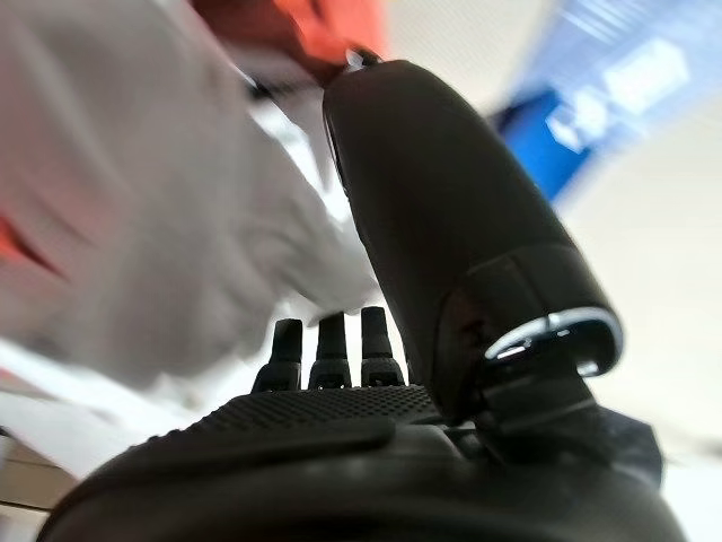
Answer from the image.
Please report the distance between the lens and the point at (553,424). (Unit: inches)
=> 1.8
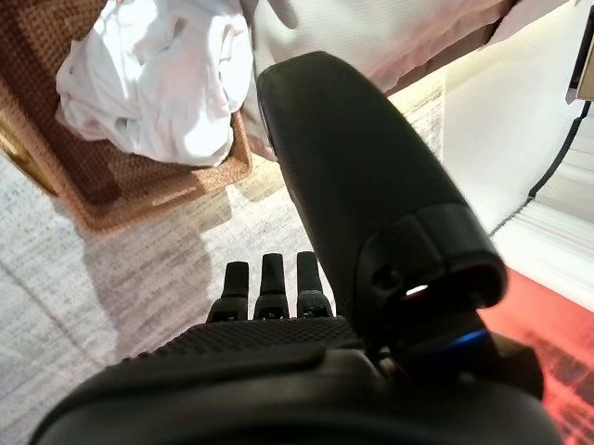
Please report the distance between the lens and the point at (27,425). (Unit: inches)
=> 33.5
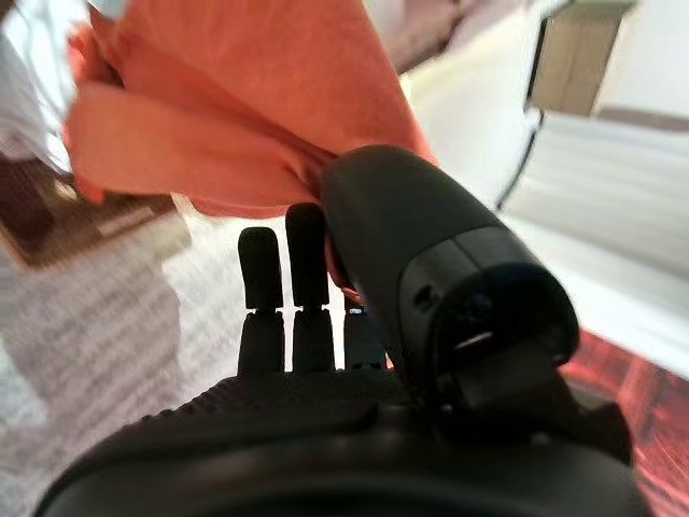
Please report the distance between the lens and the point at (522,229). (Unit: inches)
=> 114.6
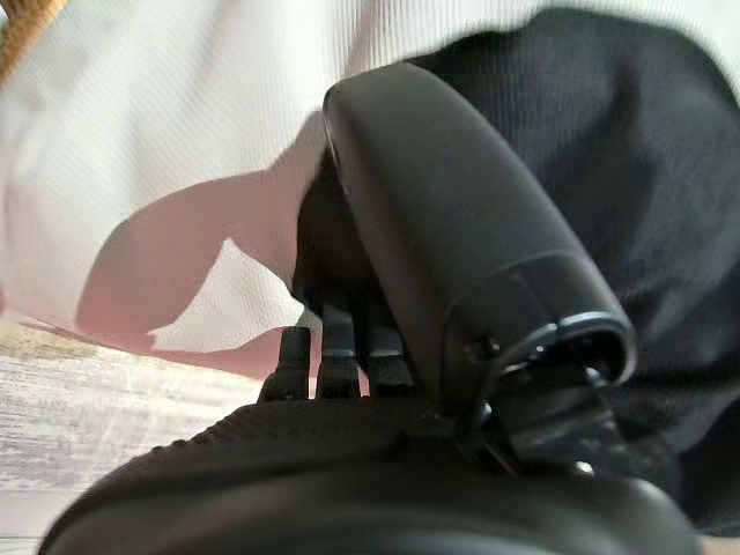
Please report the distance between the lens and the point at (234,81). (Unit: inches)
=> 7.0
